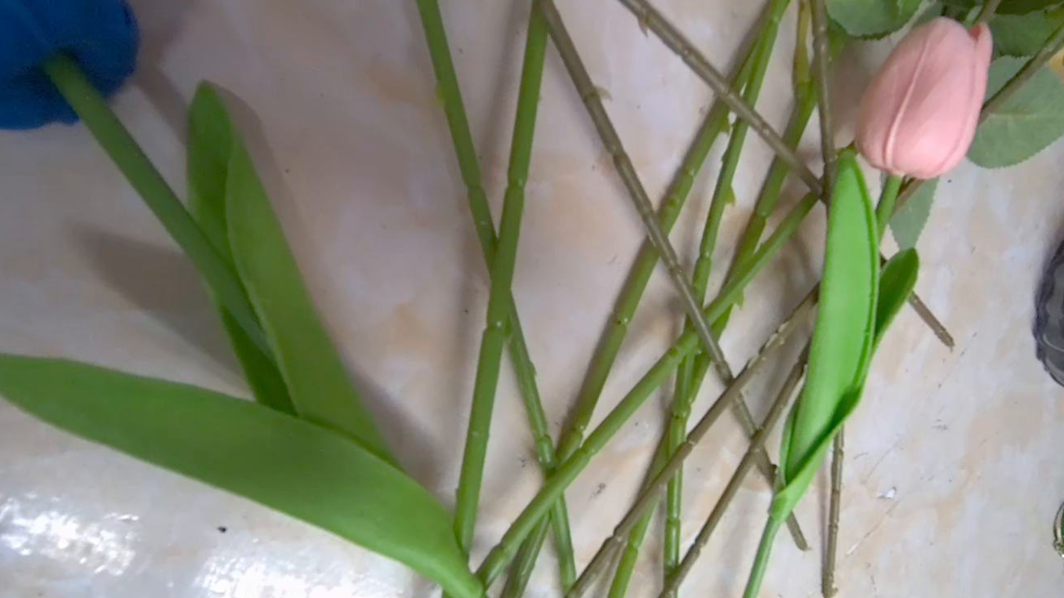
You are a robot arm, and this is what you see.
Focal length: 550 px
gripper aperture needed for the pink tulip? 3.4 cm.
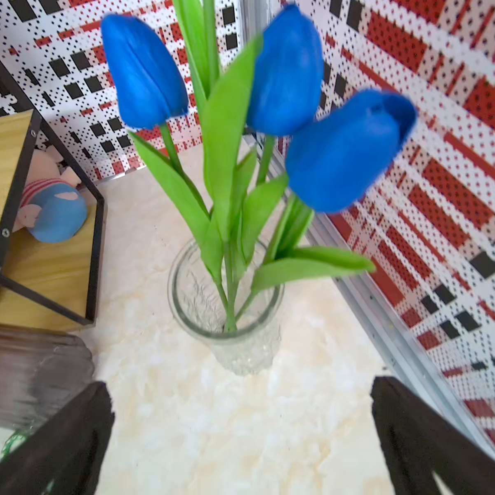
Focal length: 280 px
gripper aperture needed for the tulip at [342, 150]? 2.7 cm.
